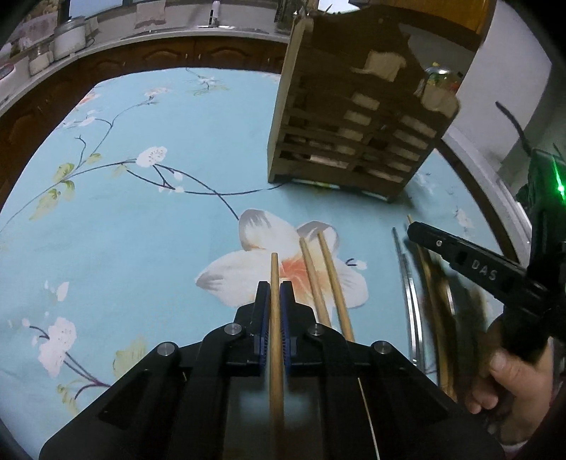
Subtracting the depth of the wooden rack at 354,124 from that of the spot at pixel 329,188 gives 6 cm.
The picture puts the spot at pixel 192,56 at a depth of 77 cm.
From the camera's viewpoint, the closer of the spot at pixel 431,227 and the spot at pixel 215,323 is the spot at pixel 215,323.
The camera depth at the spot at pixel 267,79 is 35 cm.
From the viewpoint of this photo, the spot at pixel 446,266 is 18 cm away.
Seen from the camera, the spot at pixel 391,180 lies at a depth of 19 cm.
The distance from the spot at pixel 215,323 to the wooden rack at 354,124 is 16 cm.
